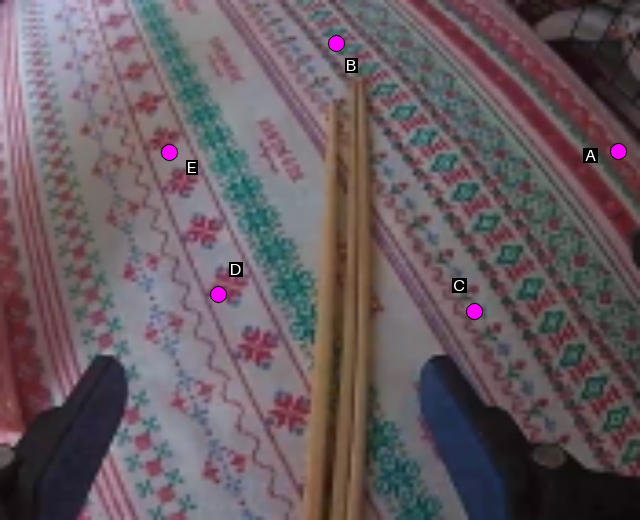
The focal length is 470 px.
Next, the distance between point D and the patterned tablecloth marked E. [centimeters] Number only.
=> 8.0
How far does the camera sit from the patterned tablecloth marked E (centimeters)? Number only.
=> 21.5
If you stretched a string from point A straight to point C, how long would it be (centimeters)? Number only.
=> 13.8
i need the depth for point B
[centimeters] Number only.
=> 25.0
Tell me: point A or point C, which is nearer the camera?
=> point C
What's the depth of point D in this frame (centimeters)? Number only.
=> 18.7
